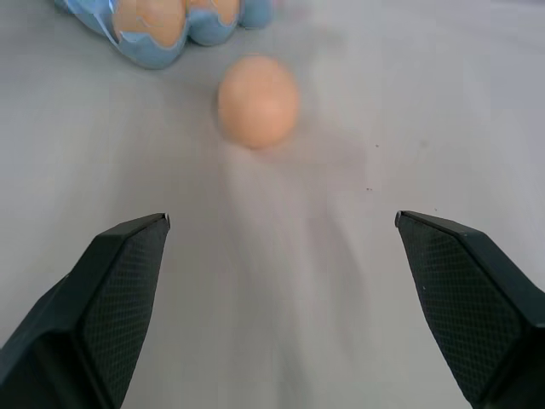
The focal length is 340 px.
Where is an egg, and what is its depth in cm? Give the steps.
Location: (258, 94)
Endpoints: (218, 102), (299, 102)
Apparent span = 299 - 218 = 81 px
Physical span ≈ 4.3 cm
Depth = focal length * physical span / apparent span = 340 * 4.3 / 81 = 18.0 cm
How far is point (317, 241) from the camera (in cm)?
15.4
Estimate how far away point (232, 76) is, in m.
0.173
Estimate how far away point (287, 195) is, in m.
0.168
